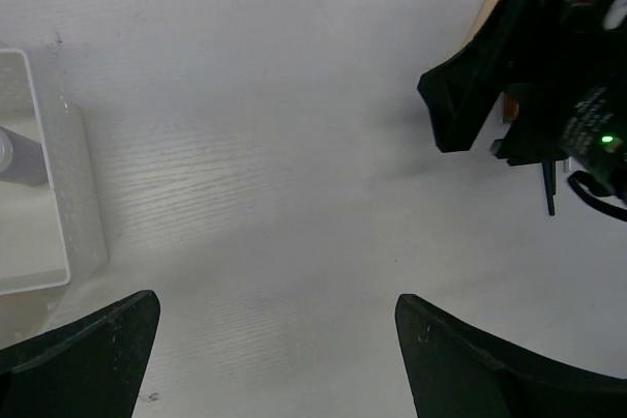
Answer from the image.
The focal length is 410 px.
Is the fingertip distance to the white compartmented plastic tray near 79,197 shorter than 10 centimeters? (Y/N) N.
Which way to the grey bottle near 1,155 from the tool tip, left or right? left
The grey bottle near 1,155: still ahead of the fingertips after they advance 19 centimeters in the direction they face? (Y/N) N.
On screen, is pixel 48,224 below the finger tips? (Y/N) N.
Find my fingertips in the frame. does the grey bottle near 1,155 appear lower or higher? Higher.
